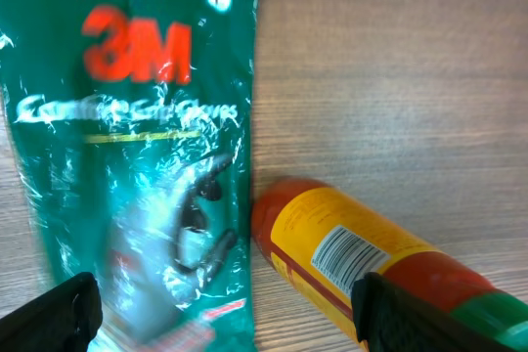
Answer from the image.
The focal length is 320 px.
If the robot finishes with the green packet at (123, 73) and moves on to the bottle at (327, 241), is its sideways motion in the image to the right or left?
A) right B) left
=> A)
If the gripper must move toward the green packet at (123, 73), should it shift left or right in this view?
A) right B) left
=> B)
